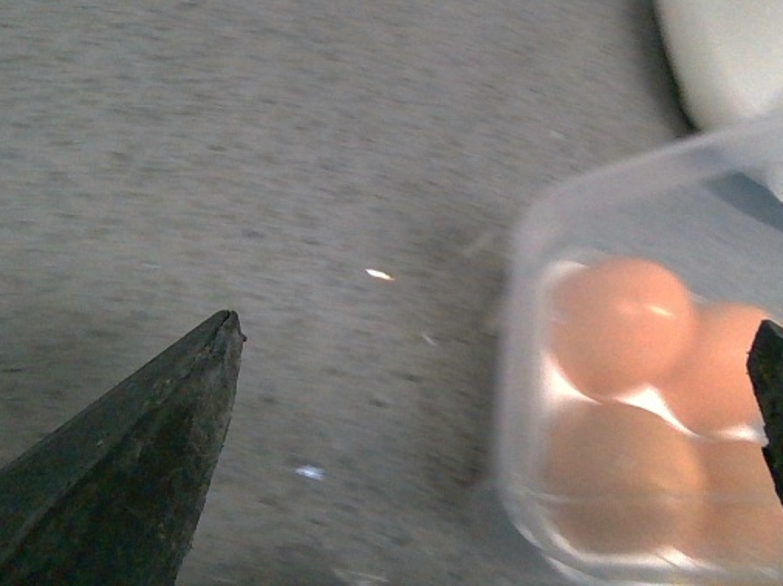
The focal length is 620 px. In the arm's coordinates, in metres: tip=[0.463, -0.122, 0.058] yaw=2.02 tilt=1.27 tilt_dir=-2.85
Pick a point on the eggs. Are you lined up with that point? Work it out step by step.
Eggs: at (621, 325)
Going straight down, the gripper lands at: (317, 486)
Gap right in the picture ≈ 0.064 m
Gap up in the picture ≈ 0.039 m
Picture right, in the arm's axes = (cos(yaw), sin(yaw)) = (cos(2.02), sin(2.02)) = (-0.434, 0.901)
Picture up, in the arm's axes = (-sin(yaw), cos(yaw)) = (-0.901, -0.434)
Move = gap right × picture right + gap up × picture up = 0.064 × (-0.434, 0.901) + 0.039 × (-0.901, -0.434) = (-0.063, 0.041) m
Goal = tip + move = (0.463, -0.122) + (-0.063, 0.041) = (0.400, -0.081) m
Distance to move = √((-0.063)² + 0.041²) = 0.075 m
Lined up (within 0.02 m)? 0.075 ≥ 0.02, so no
